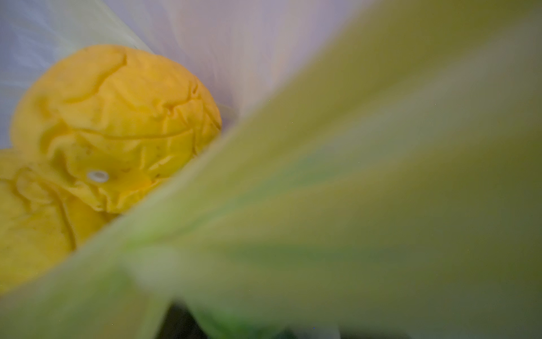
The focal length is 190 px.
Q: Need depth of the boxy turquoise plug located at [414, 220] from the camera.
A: I can't see the boxy turquoise plug here.
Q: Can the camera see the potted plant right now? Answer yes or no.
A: No.
Q: Find a crumpled yellow fruit. Give the pixel, then the depth in cm.
A: [117, 117], 6.4 centimeters
